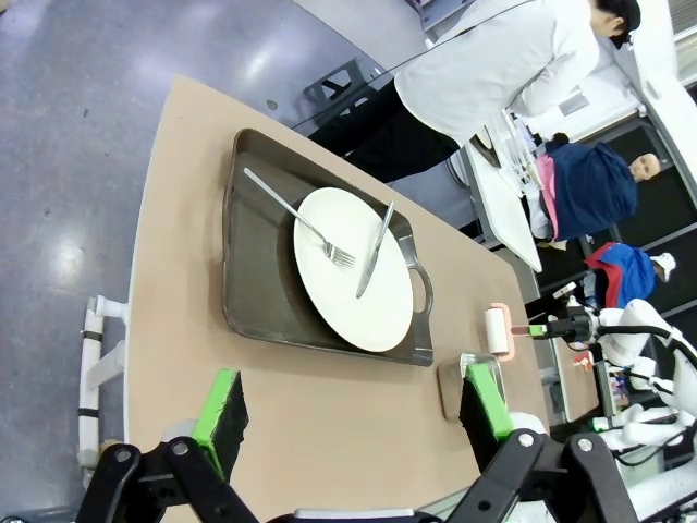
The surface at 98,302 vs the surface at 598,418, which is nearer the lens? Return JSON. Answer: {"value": "surface at 98,302"}
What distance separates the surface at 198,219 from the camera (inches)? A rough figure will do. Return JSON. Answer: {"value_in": 17}
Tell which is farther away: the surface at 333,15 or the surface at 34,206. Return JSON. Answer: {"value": "surface at 333,15"}
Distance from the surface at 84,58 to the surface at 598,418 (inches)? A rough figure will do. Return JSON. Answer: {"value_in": 135}
